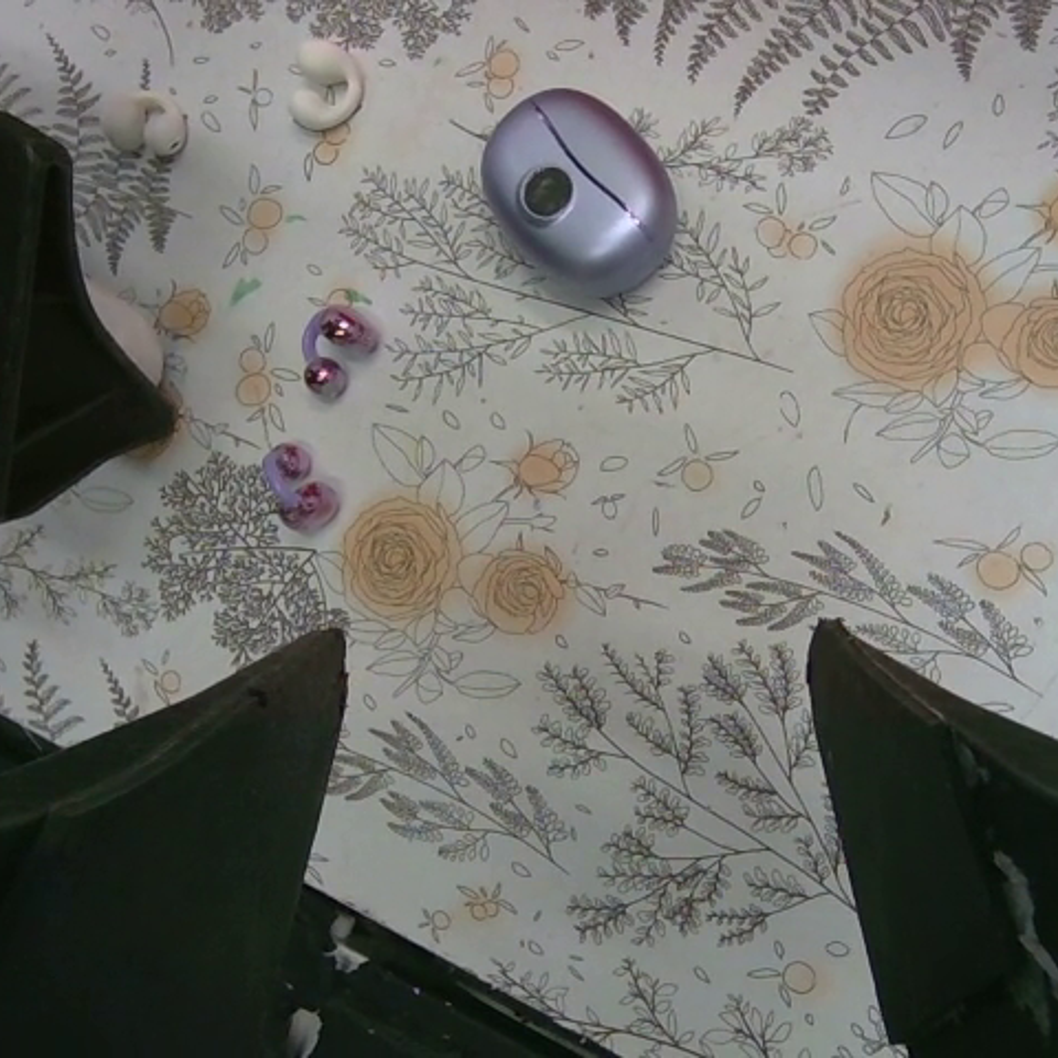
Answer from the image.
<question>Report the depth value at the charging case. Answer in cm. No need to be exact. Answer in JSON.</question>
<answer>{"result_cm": 24}</answer>
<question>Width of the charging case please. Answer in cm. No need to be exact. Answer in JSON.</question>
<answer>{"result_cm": 6}</answer>
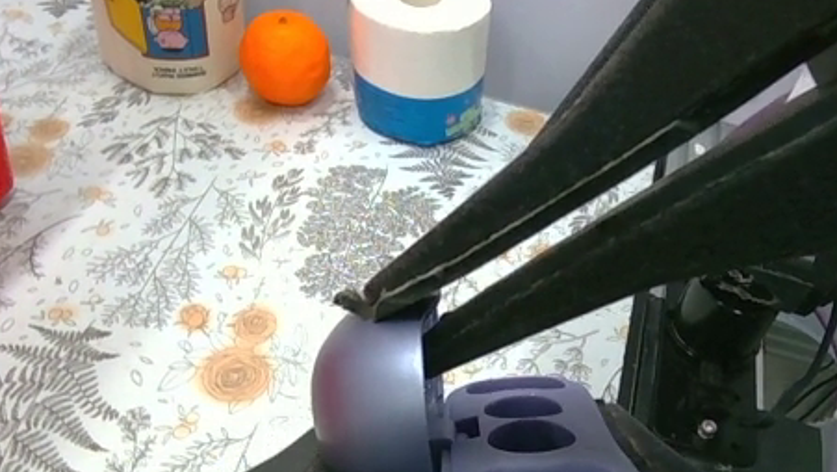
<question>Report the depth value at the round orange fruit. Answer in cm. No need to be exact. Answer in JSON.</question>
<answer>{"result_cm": 59}</answer>
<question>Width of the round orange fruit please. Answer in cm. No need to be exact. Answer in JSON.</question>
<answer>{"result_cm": 7}</answer>
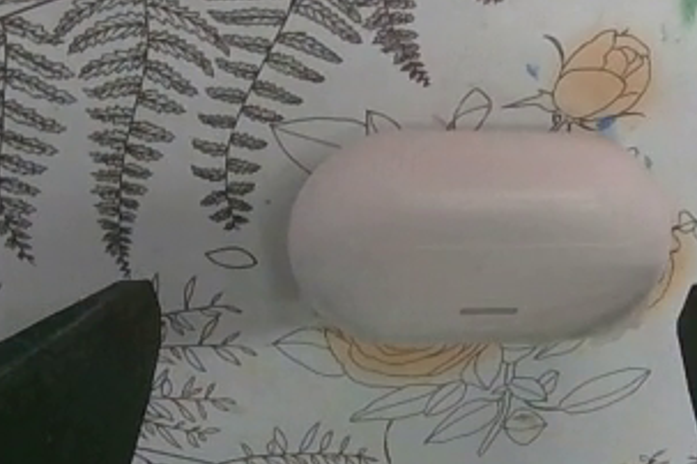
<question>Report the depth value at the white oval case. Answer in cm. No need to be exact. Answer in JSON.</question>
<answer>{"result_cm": 15}</answer>
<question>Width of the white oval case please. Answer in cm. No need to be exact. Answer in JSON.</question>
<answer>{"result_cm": 4}</answer>
